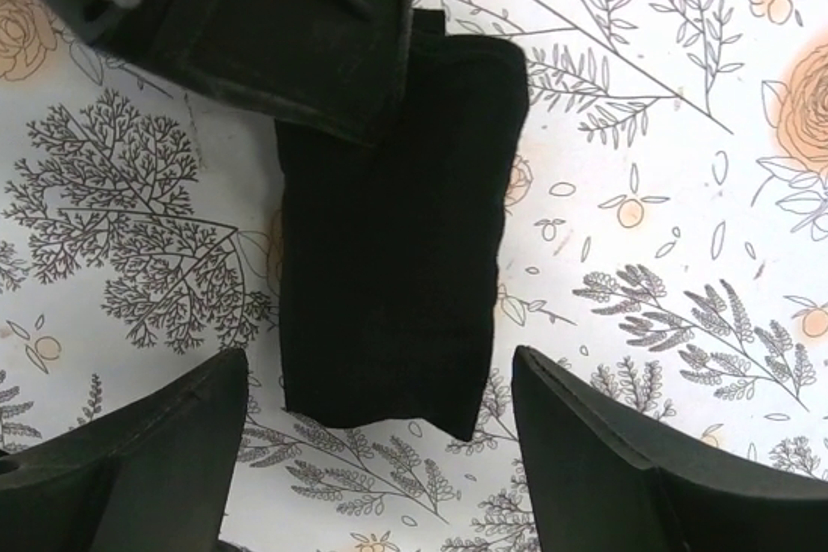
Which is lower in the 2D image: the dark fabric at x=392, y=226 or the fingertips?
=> the fingertips
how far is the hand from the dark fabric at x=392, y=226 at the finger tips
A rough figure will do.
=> ~34 mm
